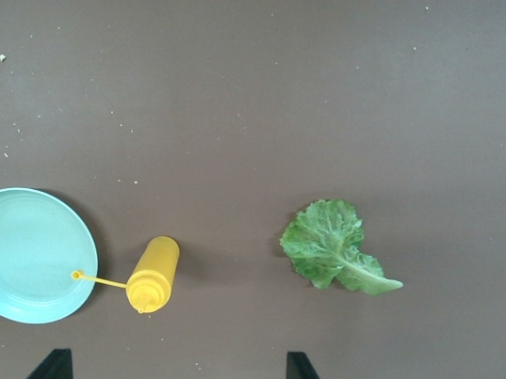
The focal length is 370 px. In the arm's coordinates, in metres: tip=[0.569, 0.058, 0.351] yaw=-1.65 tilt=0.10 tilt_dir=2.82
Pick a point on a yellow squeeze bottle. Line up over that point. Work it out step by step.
Yellow squeeze bottle: pixel (151, 281)
Where the gripper would land: (202, 216)
Gap right in the image ≈ -0.049 m
Gap up in the image ≈ -0.040 m
Image right, in the arm's axes = (cos(yaw), sin(yaw)) = (cos(-1.65), sin(-1.65)) = (-0.079, -0.997)
Image up, in the arm's axes = (-sin(yaw), cos(yaw)) = (0.997, -0.079)
Move = gap right * image right + gap up * image up = -0.049 * (-0.079, -0.997) + (-0.040) * (0.997, -0.079) = (-0.036, 0.052) m
Target = tip + move = (0.569, 0.058) + (-0.036, 0.052) = (0.533, 0.110) m
Distance to move = sqrt((-0.036)^2 + 0.052^2) = 0.063 m
Already lined up (within 0.02 m)? 0.063 >= 0.02, so no
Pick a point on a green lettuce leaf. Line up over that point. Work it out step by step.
Green lettuce leaf: pixel (322, 240)
Where the gripper would land: (202, 216)
Gap right in the image ≈ 0.164 m
Gap up in the image ≈ -0.031 m
Image right, in the arm's axes = (cos(yaw), sin(yaw)) = (cos(-1.65), sin(-1.65)) = (-0.079, -0.997)
Image up, in the arm's axes = (-sin(yaw), cos(yaw)) = (0.997, -0.079)
Move = gap right * image right + gap up * image up = 0.164 * (-0.079, -0.997) + (-0.031) * (0.997, -0.079) = (-0.044, -0.161) m
Target = tip + move = (0.569, 0.058) + (-0.044, -0.161) = (0.525, -0.103) m
Distance to move = sqrt((-0.044)^2 + (-0.161)^2) = 0.167 m
Already lined up (within 0.02 m)? 0.167 >= 0.02, so no
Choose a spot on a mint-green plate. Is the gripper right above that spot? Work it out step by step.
Mint-green plate: pixel (21, 240)
Where the gripper would land: (202, 216)
Gap right in the image ≈ -0.258 m
Gap up in the image ≈ -0.032 m
Image right, in the arm's axes = (cos(yaw), sin(yaw)) = (cos(-1.65), sin(-1.65)) = (-0.079, -0.997)
Image up, in the arm's axes = (-sin(yaw), cos(yaw)) = (0.997, -0.079)
Move = gap right * image right + gap up * image up = -0.258 * (-0.079, -0.997) + (-0.032) * (0.997, -0.079) = (-0.012, 0.260) m
Target = tip + move = (0.569, 0.058) + (-0.012, 0.260) = (0.557, 0.318) m
Distance to move = sqrt((-0.012)^2 + 0.260^2) = 0.260 m
Lined up (within 0.02 m)? 0.260 >= 0.02, so no
